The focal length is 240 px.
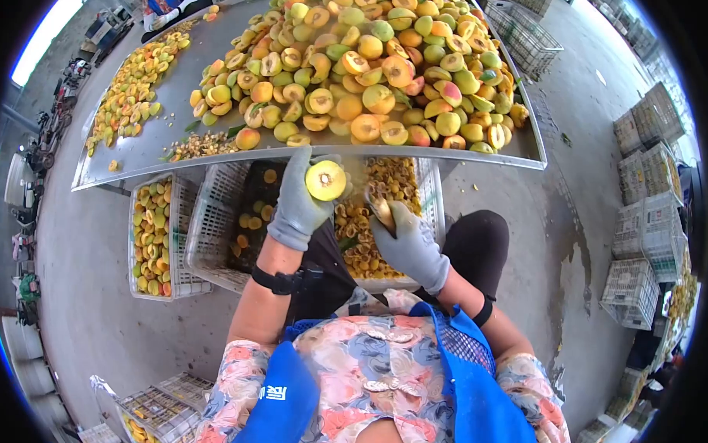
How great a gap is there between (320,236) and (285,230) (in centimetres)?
14.6

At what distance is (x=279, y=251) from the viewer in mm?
332

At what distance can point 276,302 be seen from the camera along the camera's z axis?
33.5 centimetres

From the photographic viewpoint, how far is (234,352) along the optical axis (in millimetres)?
274

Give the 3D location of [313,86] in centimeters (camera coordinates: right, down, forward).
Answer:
(-10.3, -35.4, 54.2)

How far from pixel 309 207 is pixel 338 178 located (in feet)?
0.224

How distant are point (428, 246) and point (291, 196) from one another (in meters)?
0.207

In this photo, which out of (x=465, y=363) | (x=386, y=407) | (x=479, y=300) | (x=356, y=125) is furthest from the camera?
(x=356, y=125)

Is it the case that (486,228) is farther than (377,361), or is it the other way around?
(486,228)

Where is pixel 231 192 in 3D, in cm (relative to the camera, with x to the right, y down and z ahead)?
(-50.7, -12.0, 88.9)

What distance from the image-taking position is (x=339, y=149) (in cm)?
51.7

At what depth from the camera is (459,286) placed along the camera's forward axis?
313 millimetres

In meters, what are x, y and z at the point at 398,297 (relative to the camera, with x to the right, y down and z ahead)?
(0.087, 0.146, 0.441)

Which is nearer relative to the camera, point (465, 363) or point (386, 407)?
point (386, 407)

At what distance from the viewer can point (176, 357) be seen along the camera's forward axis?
88.9 cm

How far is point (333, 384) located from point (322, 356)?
0.054 metres

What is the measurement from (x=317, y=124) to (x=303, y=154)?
0.230 metres

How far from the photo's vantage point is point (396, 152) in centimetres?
49.4

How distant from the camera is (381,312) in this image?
0.401 m

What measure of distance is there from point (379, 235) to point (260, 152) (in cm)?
36.7

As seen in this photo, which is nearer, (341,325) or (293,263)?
(341,325)

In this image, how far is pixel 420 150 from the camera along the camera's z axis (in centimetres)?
48.6

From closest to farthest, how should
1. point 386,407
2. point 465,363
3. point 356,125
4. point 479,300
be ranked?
point 386,407
point 465,363
point 479,300
point 356,125
